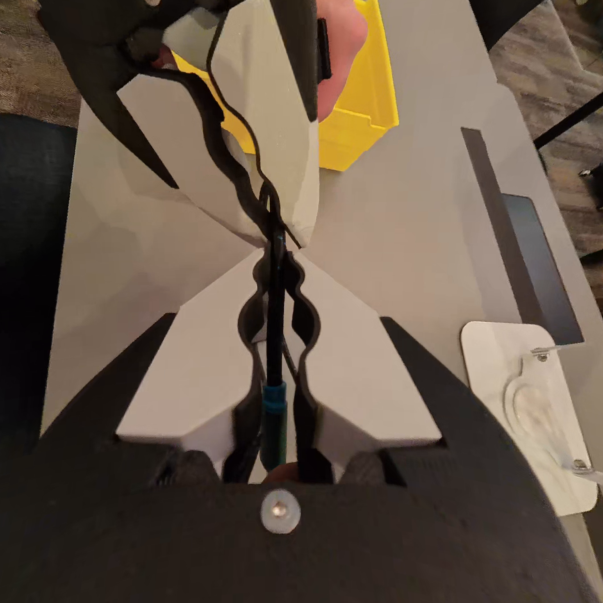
(1) Range to the spot at (235, 316)? Answer in a sentence.
Solution: The spot at (235, 316) has a depth from the camera of 0.094 m.
(2) does the spot at (342, 163) exceed 0.92 m in distance from the camera
Reply YES or NO.
Solution: NO
(3) The spot at (385, 311) — depth? Answer in a sentence.
Solution: Along the camera's viewing axis, the spot at (385, 311) is 0.412 m out.
(4) What's the range from the camera to the spot at (571, 235)? Answer in a sentence.
Solution: The photo places the spot at (571, 235) at a depth of 1.862 m.
(5) Distance of the spot at (486, 195) from the lens? Answer in a sentence.
Solution: The spot at (486, 195) lies at roughly 0.552 m from the camera.
(6) Please tell me the depth of the spot at (91, 413) as seen from the camera. Answer in a sentence.
Solution: In camera coordinates, the spot at (91, 413) has a depth of 0.066 m.
(7) What depth would a depth sensor at the camera report for the spot at (331, 410)? Answer in a sentence.
Solution: From where the picture was taken, the spot at (331, 410) is about 0.071 m away.
